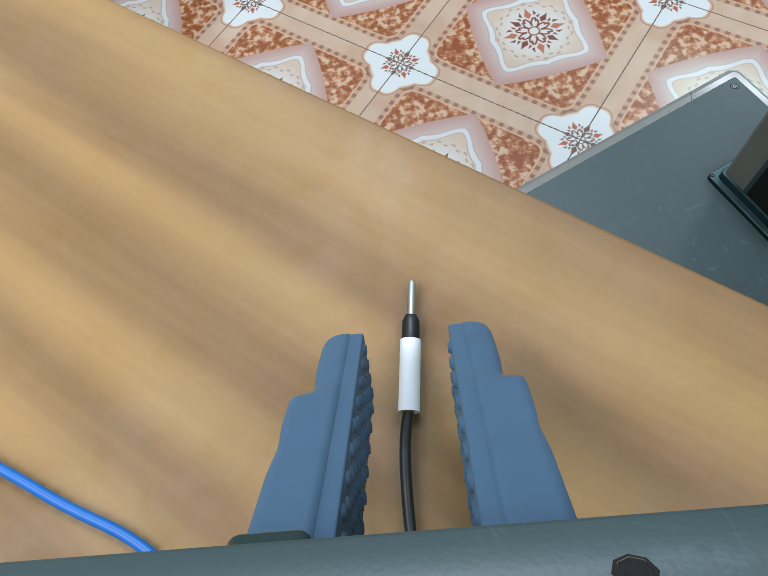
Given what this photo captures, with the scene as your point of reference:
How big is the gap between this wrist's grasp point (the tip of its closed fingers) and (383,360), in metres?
0.030

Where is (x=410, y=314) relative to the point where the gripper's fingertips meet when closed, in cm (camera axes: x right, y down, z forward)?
(0.1, -1.1, 2.8)

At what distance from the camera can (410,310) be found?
0.631 feet

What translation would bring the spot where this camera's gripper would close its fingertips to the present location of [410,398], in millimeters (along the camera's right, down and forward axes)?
(1, 13, 17)

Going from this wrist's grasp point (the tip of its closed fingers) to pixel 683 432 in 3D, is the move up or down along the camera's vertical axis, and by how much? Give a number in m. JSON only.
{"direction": "down", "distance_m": 0.021}

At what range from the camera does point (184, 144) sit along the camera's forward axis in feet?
0.765

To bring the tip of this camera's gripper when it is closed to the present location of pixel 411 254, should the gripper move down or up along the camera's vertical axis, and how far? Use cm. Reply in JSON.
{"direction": "up", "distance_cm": 3.0}

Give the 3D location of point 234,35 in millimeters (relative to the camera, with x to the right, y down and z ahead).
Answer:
(-328, -553, 1355)

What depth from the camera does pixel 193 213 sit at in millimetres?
220

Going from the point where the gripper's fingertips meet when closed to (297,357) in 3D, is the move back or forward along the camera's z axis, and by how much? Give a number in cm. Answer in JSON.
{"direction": "forward", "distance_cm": 3.2}

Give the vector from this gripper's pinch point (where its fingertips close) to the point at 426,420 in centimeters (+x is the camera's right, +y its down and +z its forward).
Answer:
(0.6, 2.0, 2.0)

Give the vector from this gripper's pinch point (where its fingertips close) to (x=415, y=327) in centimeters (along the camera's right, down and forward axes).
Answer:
(0.3, -0.7, 2.6)

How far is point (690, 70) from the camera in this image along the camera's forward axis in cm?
118.9

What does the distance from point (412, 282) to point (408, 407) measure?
4.0cm

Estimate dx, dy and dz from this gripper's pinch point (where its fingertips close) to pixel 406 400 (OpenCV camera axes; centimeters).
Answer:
(0.0, 1.3, 1.7)

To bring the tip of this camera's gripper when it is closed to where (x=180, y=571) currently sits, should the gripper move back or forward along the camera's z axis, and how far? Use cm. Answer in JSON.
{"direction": "back", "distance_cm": 9.0}

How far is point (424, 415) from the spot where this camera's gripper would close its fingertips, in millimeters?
28

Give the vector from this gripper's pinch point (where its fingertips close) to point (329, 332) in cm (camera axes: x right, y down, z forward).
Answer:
(-2.4, -0.5, 3.4)
